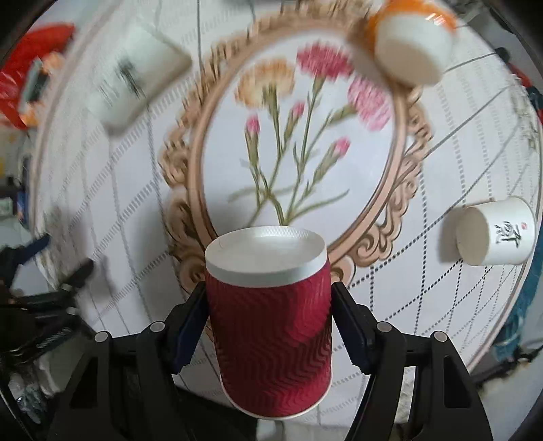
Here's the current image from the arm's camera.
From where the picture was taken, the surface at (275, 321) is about 0.078 m away.
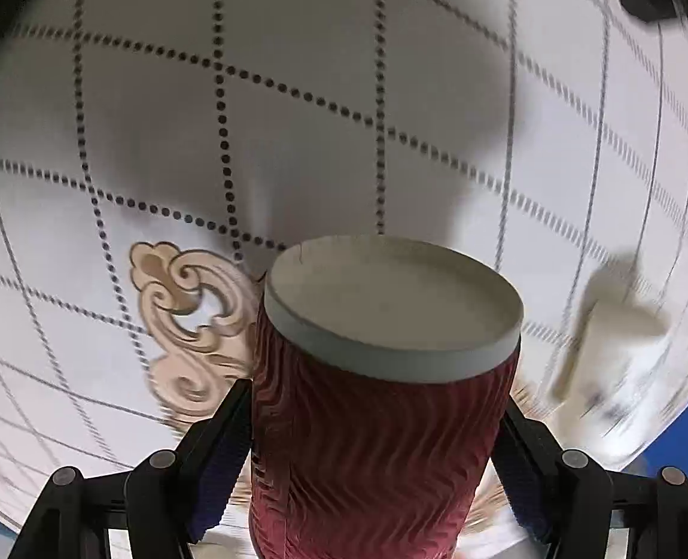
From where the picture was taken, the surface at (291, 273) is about 0.086 m away.
